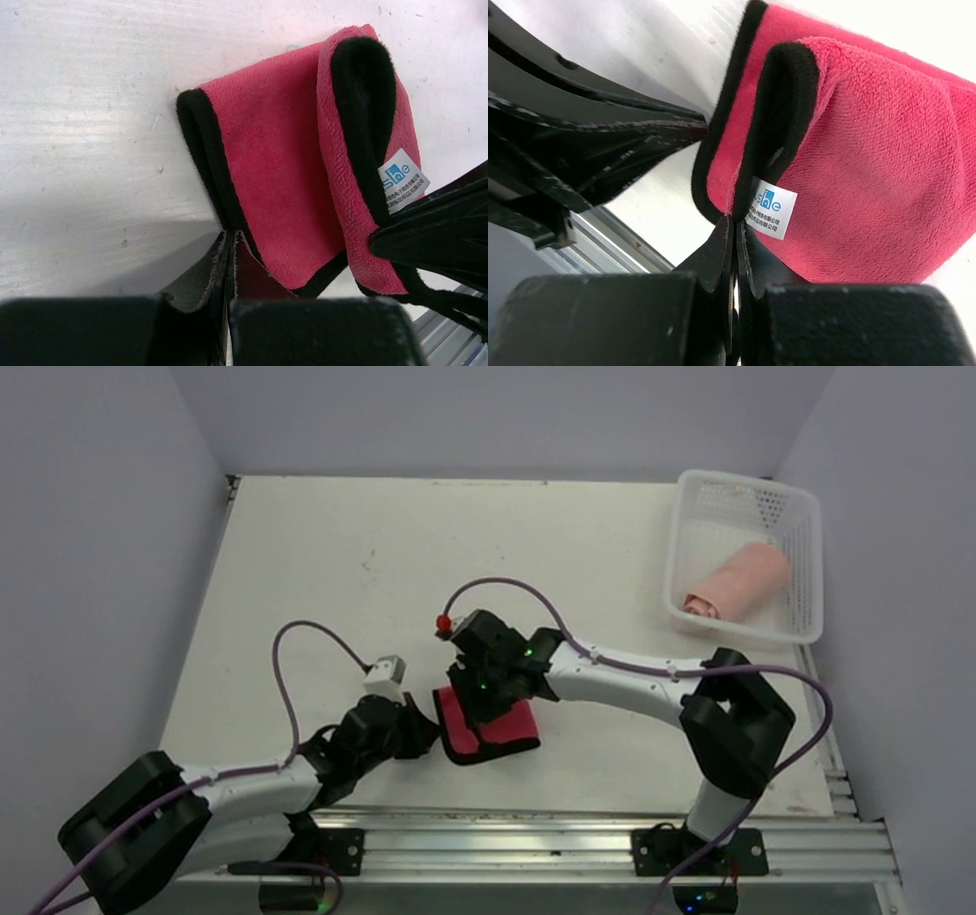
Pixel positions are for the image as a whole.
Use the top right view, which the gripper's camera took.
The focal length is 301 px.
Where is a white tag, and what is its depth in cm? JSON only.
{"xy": [772, 206], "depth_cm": 12.1}
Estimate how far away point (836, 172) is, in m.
0.125
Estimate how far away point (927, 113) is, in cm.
11.9
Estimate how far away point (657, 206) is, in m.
0.235
